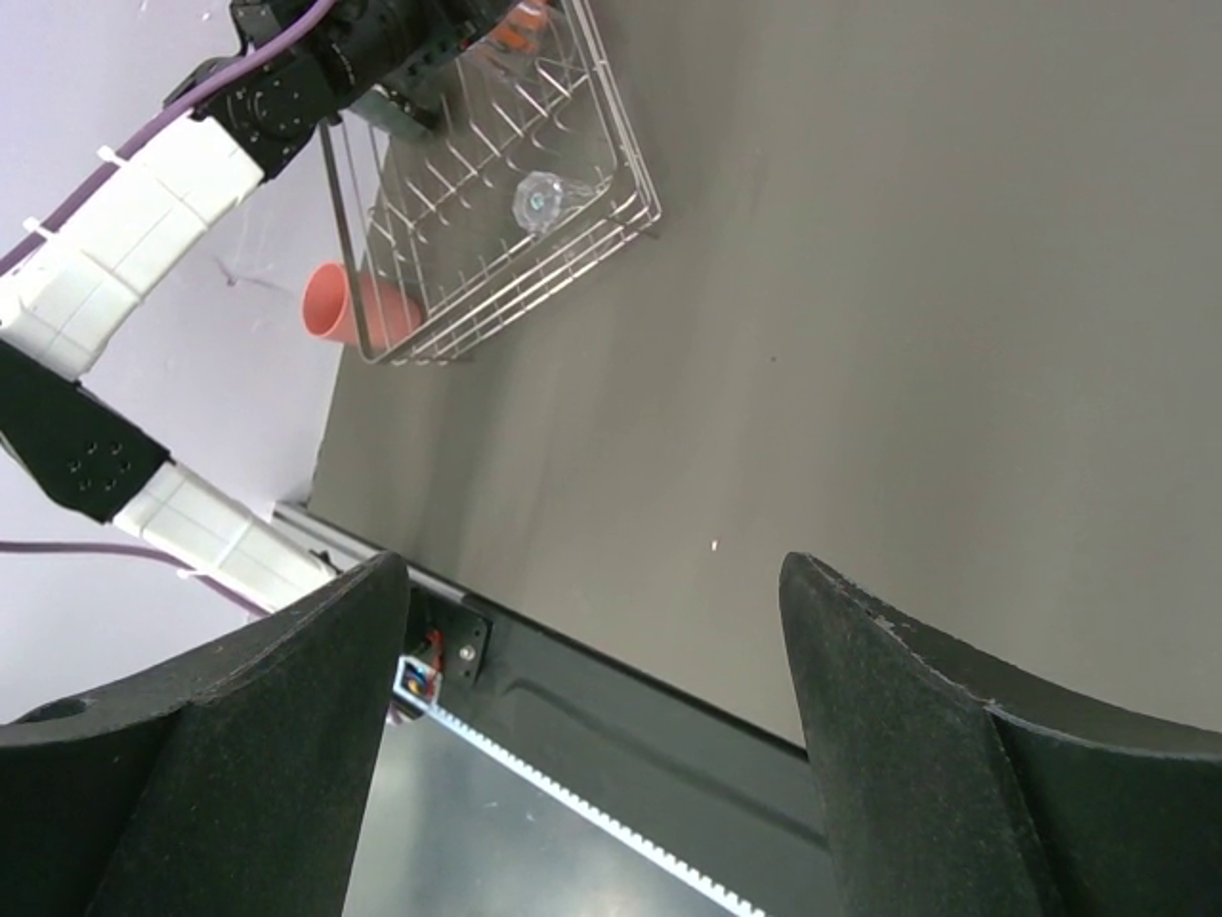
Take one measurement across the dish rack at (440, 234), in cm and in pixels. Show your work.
True size ~ 30.6 cm
Edge pixels: (347, 267), (625, 114)
Apparent size = sqrt((625 - 347)**2 + (267 - 114)**2) = 317 px
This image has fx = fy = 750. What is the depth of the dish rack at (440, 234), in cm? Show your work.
Depth = focal length * true size / apparent size = 750 * 30.6 / 317 = 72.4 cm
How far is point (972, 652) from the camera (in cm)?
9.6
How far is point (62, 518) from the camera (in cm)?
77.0
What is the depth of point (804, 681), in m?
0.13
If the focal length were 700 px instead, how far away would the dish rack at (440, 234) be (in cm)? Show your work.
Depth = focal length * true size / apparent size = 700 * 30.6 / 317 = 67.6 cm
